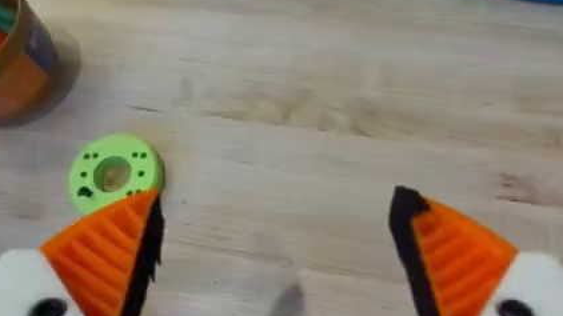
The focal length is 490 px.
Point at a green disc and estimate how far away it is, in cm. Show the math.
Pixel: (118, 167)
Edge pixels: (68, 184), (157, 154)
Size in pixels = √((157 − 68)² + (184 − 154)²) = 94 px
Real size ≈ 9.0 cm
Depth = focal length × real size / size in pixels = 490 × 9.0 / 94 = 46.9 cm
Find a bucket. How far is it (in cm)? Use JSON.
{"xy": [2, 90], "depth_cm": 46.5}
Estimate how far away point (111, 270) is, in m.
0.141
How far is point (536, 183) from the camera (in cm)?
44.1
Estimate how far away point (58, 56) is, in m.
0.530
